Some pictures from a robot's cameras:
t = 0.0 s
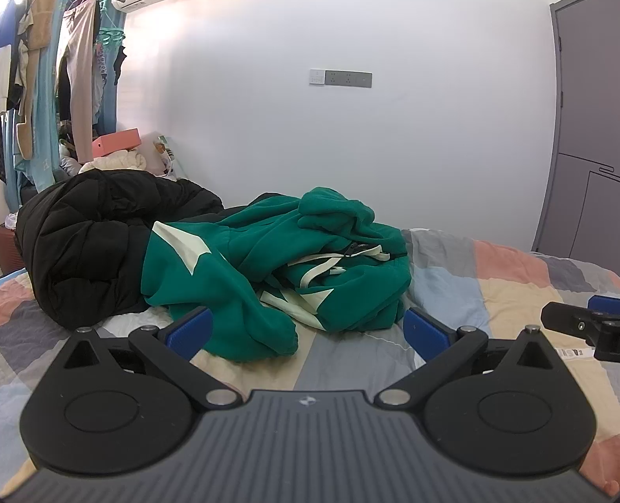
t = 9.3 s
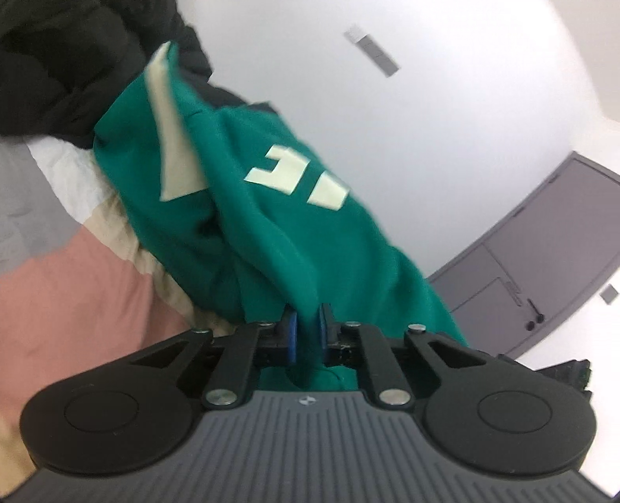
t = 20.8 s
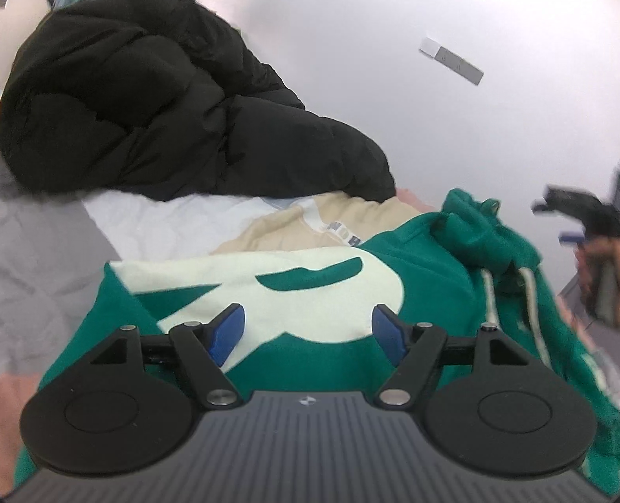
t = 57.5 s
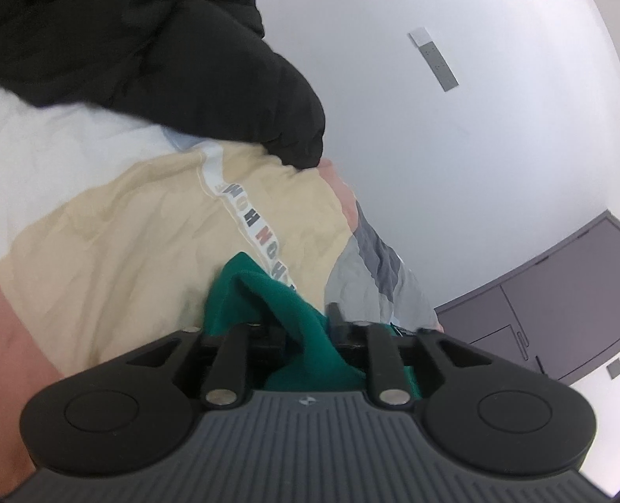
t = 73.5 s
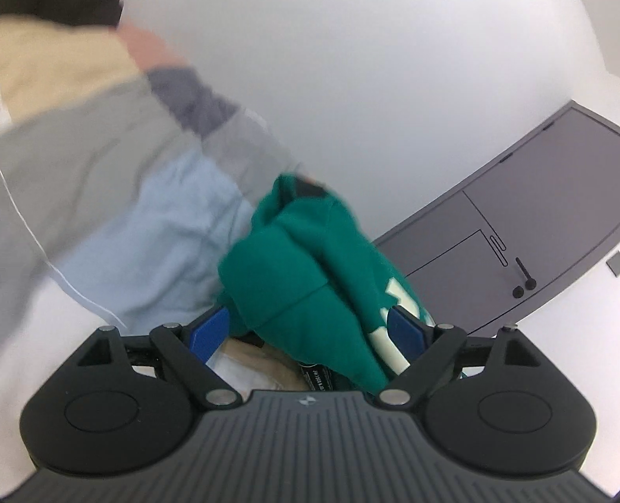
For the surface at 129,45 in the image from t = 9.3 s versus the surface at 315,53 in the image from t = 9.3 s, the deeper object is the surface at 315,53 in the image from t = 9.3 s.
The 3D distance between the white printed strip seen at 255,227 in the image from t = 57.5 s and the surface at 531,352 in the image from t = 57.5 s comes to 154.8 centimeters.
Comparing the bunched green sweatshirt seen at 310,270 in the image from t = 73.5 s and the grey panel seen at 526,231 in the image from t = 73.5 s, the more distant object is the grey panel.
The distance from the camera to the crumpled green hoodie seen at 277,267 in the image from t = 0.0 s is 47.6 centimeters.
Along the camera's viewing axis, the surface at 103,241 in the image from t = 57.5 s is 13.4 centimeters out.
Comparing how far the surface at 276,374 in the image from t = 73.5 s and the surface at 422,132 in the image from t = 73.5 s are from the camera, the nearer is the surface at 276,374 in the image from t = 73.5 s.
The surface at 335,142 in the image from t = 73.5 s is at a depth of 131.3 centimeters.
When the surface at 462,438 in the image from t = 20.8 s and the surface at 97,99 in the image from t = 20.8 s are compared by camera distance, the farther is the surface at 97,99 in the image from t = 20.8 s.
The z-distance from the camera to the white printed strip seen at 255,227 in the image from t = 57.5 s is 27.0 centimeters.
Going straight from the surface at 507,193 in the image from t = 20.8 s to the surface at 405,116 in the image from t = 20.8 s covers 70.2 centimeters.
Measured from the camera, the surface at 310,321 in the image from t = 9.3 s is 13.2 centimeters away.
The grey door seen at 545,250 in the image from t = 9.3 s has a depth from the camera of 136.7 centimeters.
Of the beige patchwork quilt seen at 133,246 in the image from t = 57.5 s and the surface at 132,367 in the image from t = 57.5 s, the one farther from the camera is the beige patchwork quilt seen at 133,246 in the image from t = 57.5 s.
